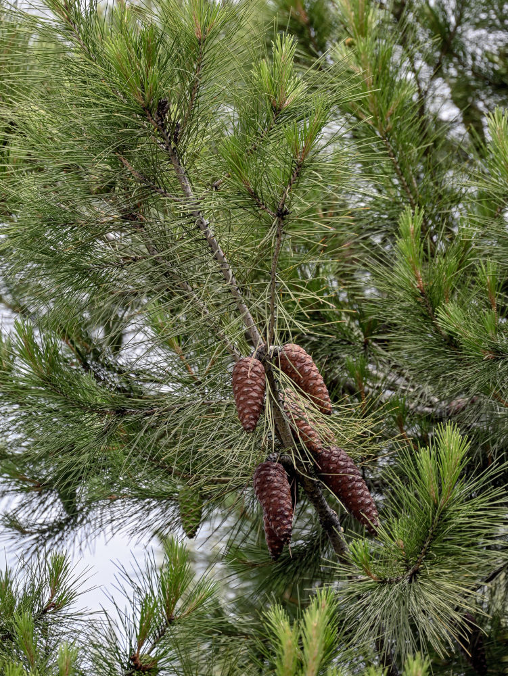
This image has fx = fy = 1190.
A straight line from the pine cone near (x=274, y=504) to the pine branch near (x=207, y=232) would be 28.1 cm long.
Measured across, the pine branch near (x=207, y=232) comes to 0.9 cm.
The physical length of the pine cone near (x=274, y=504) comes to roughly 8.8 cm.
